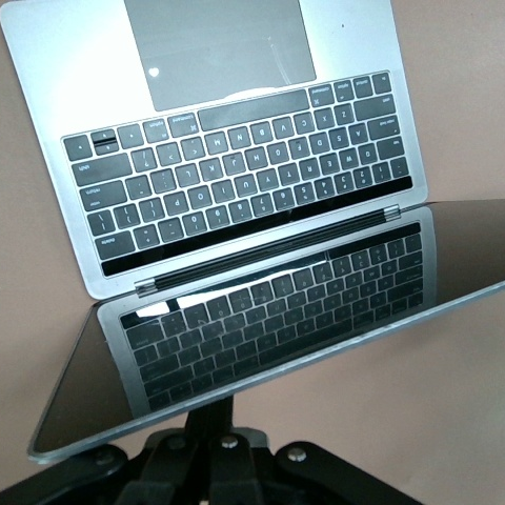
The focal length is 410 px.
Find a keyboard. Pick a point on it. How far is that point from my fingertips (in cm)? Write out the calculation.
Where the fingertips would meet: pixel (214, 411), depth ≈ 16.4 cm
Keyboard: pixel (223, 173), depth ≈ 31.9 cm
Forward = object depth - fingertip depth = 31.9 - 16.4 = 15.5 cm
Right of the fingertips ≈ -0.2 cm
Down from the fingertips ≈ -12.8 cm
Distance = √(forward² + right² + down²) = √(15.5² + (-0.2)² + (-12.8)²) = 20.1 cm
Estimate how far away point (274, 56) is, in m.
0.32
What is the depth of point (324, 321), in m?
0.16
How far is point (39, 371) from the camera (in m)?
0.30
